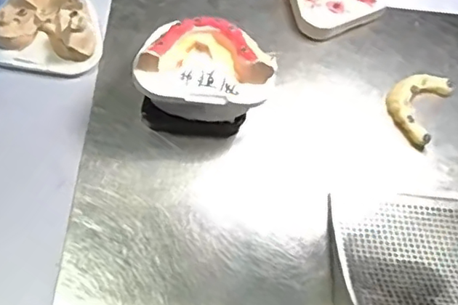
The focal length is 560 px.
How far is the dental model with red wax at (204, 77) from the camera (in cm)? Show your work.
Opposite edges: (131, 76), (275, 76)
Real size ≈ 8.9 cm
Size in the image = 275 − 131 = 144 px
Distance = focal length × real size / size in the image = 560 × 8.9 / 144 = 34.6 cm
